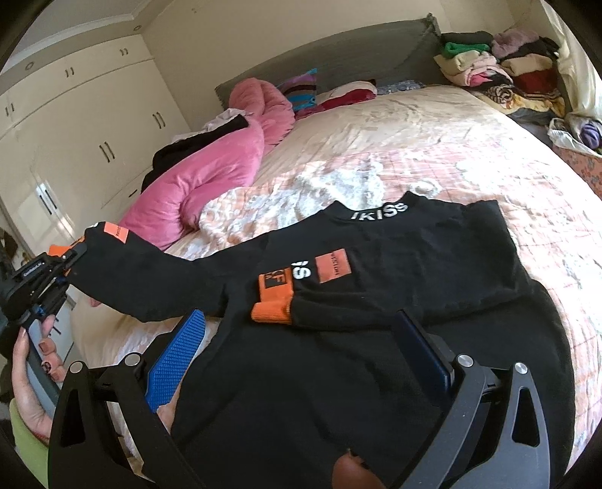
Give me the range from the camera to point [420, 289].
about 23 cm

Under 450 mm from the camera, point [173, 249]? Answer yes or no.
no

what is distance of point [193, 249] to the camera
about 52 cm

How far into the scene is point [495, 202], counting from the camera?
about 25 cm

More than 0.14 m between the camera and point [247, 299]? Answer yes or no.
yes

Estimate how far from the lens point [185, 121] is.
about 238 cm

